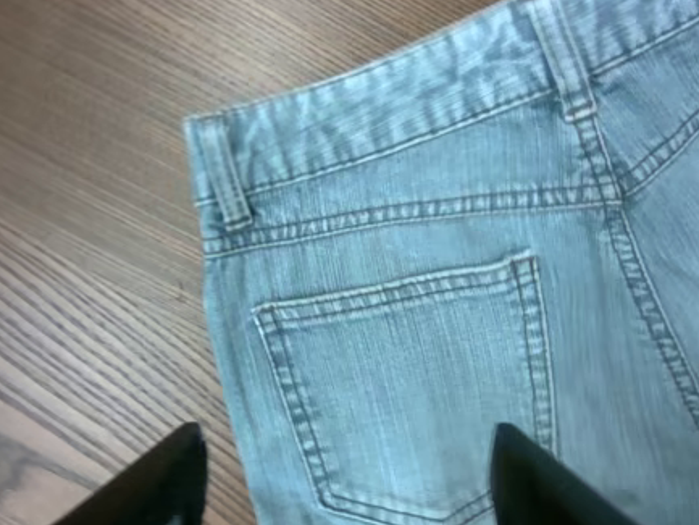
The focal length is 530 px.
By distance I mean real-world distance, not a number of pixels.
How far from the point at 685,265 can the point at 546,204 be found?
0.223 ft

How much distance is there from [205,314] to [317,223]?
0.074 metres

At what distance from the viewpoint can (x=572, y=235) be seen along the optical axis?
0.238 meters

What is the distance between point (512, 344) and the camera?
0.812 feet

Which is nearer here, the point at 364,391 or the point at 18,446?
the point at 364,391

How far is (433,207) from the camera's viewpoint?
0.244 metres

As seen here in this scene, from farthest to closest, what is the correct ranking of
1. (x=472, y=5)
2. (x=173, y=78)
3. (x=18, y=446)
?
(x=18, y=446)
(x=173, y=78)
(x=472, y=5)

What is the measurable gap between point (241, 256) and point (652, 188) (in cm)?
19.2

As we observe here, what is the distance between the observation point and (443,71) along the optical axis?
0.772 ft

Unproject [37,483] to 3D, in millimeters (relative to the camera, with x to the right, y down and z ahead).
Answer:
(-175, 124, 291)

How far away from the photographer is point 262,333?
0.262 m

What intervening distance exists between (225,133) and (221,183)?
0.024 metres

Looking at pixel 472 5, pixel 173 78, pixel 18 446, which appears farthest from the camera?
pixel 18 446

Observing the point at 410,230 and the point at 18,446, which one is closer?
the point at 410,230

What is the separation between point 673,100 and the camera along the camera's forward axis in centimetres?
22.5

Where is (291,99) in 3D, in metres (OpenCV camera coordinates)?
(-0.027, -0.076, 0.245)

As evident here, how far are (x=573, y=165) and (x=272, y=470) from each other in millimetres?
210

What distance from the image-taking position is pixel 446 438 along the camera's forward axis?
0.257m

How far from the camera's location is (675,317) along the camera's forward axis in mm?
237

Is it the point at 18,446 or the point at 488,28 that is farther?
the point at 18,446

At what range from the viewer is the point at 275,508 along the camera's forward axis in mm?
274

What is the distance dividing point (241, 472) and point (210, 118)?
18.1 cm

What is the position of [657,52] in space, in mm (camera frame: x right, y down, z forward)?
(133, -90, 223)
